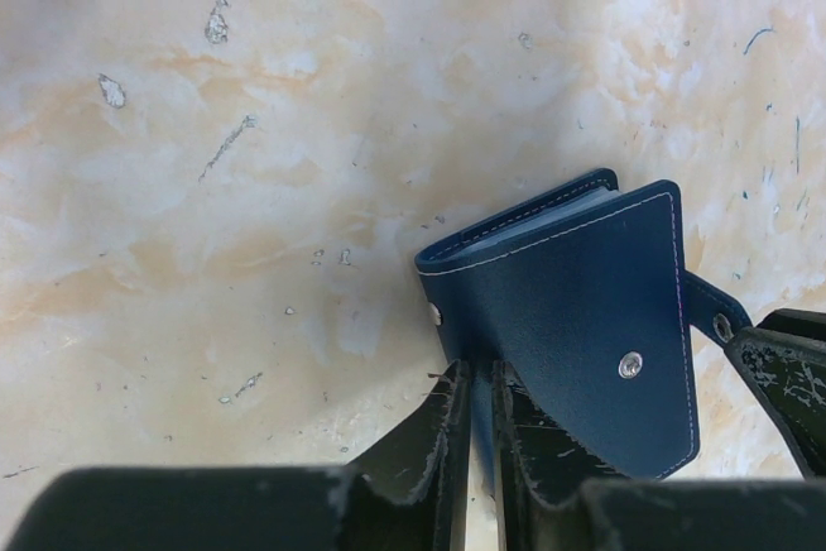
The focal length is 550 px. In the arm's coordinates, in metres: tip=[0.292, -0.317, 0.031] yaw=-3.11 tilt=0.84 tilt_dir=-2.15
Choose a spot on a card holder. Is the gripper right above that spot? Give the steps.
Card holder: pixel (566, 296)
Where the gripper would land: (478, 373)
Offset right in the picture ≈ 0.024 m
Offset up in the picture ≈ 0.020 m
Picture right, in the arm's axes = (cos(yaw), sin(yaw)) = (cos(-3.11), sin(-3.11)) = (-1.000, -0.032)
Picture up, in the arm's axes = (-sin(yaw), cos(yaw)) = (0.032, -1.000)
Move = offset right · picture right + offset up · picture up = 0.024 · (-1.000, -0.032) + 0.020 · (0.032, -1.000) = (-0.023, -0.021) m
Goal = tip + move = (0.292, -0.317) + (-0.023, -0.021) = (0.269, -0.338) m
Distance to move = √((-0.023)² + (-0.021)²) = 0.031 m
Lined up (within 0.02 m)? 0.031 ≥ 0.02, so no
